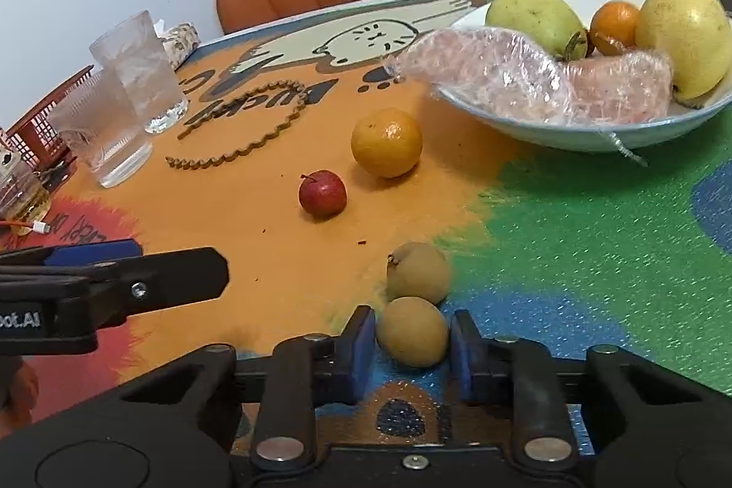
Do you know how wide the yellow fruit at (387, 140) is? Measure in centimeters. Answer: 3.9
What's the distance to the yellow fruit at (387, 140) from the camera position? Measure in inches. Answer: 9.4
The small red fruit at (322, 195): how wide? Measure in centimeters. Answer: 2.6
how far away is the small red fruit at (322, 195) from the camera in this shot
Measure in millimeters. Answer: 241
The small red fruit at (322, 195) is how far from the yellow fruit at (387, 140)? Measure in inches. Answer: 1.8
